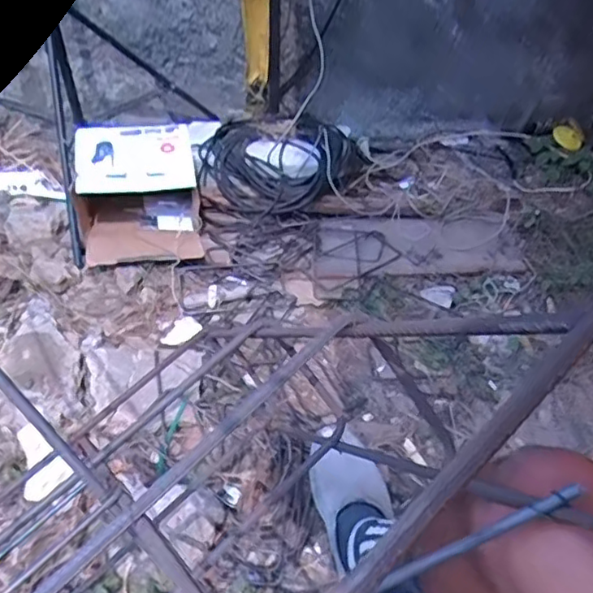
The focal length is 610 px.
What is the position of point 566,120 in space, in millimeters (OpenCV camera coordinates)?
(645, -420, 1451)

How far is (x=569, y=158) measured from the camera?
4.516 feet

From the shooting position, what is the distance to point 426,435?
36.47 inches

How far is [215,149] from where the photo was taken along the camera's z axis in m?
1.306

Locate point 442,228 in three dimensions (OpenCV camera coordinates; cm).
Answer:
(30.0, -14.0, 125.1)

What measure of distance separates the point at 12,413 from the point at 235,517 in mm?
352

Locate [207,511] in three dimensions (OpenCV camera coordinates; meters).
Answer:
(-0.114, 0.276, 0.782)

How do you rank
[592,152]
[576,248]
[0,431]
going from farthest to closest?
[592,152] > [576,248] > [0,431]

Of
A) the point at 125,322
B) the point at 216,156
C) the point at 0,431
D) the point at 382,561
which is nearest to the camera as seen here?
the point at 382,561

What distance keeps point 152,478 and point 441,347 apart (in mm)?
517

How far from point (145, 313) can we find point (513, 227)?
29.16 inches

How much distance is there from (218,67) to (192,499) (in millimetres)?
986

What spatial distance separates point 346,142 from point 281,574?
0.908 m

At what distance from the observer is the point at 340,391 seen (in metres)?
0.985

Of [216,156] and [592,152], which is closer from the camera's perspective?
[216,156]

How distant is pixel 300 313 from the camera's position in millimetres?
1109

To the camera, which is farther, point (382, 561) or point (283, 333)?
point (283, 333)

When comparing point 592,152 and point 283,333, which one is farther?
point 592,152

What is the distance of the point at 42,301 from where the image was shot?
41.06 inches

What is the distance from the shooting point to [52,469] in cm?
79.9

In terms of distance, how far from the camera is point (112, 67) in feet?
4.507

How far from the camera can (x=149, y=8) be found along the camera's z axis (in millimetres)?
1310

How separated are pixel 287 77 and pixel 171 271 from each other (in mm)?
589
